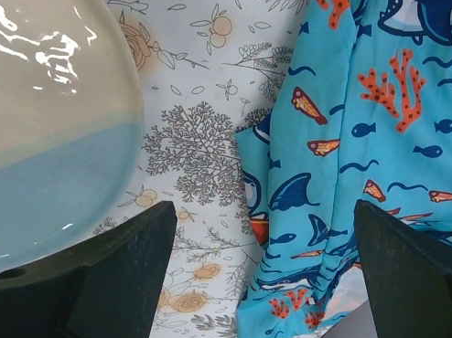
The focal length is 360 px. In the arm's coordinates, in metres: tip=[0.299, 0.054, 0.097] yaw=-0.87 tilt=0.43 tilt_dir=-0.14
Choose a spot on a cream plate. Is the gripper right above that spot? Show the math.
Cream plate: pixel (59, 103)
Going straight down, the gripper lands at: (220, 118)
Error right in the picture ~ -0.082 m
Error up in the picture ~ 0.024 m
Picture right, in the arm's axes = (cos(yaw), sin(yaw)) = (cos(-0.87), sin(-0.87)) = (0.645, -0.764)
Picture up, in the arm's axes = (-sin(yaw), cos(yaw)) = (0.764, 0.645)
Move = error right * picture right + error up * picture up = -0.082 * (0.645, -0.764) + 0.024 * (0.764, 0.645) = (-0.035, 0.078) m
Goal = tip + move = (0.299, 0.054) + (-0.035, 0.078) = (0.264, 0.132) m
Length of the move = sqrt((-0.035)**2 + 0.078**2) = 0.085 m
Lined up (within 0.02 m)? 0.085 >= 0.02, so no
